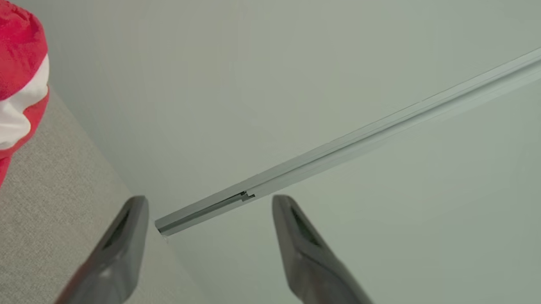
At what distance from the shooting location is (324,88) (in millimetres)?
675

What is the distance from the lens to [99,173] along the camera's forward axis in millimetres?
355

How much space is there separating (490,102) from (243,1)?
1.795 feet

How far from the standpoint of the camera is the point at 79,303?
60mm

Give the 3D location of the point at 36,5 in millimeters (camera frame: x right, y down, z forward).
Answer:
(-413, -264, 499)

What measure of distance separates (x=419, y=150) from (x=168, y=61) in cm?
58.4

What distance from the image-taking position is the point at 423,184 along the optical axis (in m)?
0.82

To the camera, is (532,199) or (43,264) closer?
(43,264)

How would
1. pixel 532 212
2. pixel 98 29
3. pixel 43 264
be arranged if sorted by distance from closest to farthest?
pixel 43 264 → pixel 98 29 → pixel 532 212

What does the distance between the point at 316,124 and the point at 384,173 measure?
21.8 centimetres

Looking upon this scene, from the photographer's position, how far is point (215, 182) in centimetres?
73.7

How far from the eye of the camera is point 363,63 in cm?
66.1

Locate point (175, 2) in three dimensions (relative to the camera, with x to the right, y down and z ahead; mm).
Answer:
(-167, -268, 548)

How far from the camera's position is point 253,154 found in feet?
2.36

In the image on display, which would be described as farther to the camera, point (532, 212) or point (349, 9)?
point (532, 212)

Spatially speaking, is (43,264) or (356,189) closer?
(43,264)

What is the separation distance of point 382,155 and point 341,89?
0.658 ft

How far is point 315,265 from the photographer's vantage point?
0.08m

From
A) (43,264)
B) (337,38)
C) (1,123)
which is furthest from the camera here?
(337,38)

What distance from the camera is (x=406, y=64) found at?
67.0 cm

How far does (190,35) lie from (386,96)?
41.5 centimetres

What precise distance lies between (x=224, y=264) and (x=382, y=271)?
446 mm

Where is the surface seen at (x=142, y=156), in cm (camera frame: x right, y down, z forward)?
(-28.4, 1.1, 67.0)
